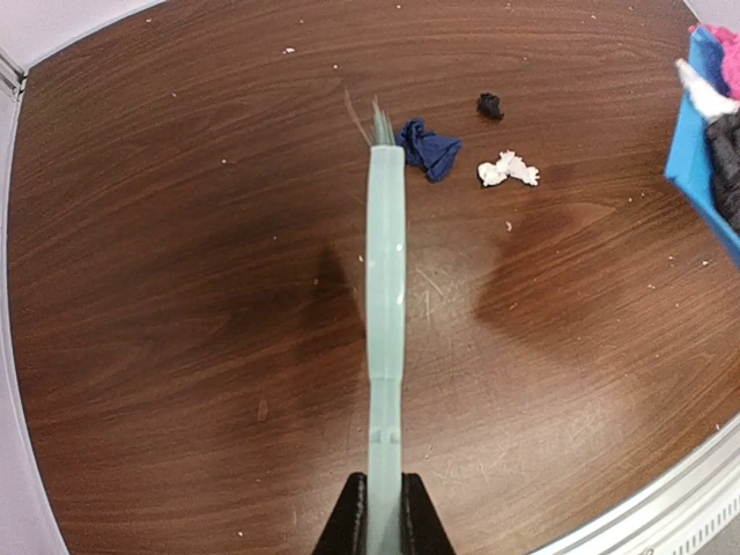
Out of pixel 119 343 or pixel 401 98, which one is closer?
pixel 119 343

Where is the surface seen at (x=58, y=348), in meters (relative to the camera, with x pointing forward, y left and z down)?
(0.274, 0.299, 0.055)

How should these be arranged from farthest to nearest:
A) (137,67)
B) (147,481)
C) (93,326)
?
1. (137,67)
2. (93,326)
3. (147,481)

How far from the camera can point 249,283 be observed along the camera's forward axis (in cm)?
29.8

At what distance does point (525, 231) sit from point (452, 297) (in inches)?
3.56

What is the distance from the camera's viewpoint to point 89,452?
25.9 cm

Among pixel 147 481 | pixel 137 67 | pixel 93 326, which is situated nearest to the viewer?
pixel 147 481

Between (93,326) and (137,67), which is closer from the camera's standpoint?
(93,326)

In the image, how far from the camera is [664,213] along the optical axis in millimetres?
338

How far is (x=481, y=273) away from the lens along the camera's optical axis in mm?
311

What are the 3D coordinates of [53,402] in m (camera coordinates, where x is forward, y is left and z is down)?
(0.264, 0.304, 0.106)

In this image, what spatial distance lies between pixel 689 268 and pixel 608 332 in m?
0.143

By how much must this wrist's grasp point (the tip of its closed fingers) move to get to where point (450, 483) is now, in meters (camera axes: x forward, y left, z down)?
(0.185, -0.055, 0.101)

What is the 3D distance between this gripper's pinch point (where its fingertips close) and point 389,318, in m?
0.046

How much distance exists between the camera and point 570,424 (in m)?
0.291

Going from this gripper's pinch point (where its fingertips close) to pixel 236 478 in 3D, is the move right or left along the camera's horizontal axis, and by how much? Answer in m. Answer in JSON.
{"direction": "left", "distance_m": 0.114}

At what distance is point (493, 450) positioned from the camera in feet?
0.933

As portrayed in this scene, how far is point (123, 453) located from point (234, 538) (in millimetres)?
119

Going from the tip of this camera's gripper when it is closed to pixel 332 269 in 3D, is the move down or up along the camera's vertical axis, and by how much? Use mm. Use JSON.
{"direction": "up", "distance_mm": 68}

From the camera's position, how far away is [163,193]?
0.307m

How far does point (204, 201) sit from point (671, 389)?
474 millimetres

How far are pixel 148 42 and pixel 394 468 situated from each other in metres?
0.504

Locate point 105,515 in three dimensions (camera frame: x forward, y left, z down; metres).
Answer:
(0.249, 0.247, 0.203)

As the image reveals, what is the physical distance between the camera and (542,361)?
300 millimetres

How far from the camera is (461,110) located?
340mm

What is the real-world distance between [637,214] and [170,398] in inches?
18.39

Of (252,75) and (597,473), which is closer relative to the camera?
(597,473)
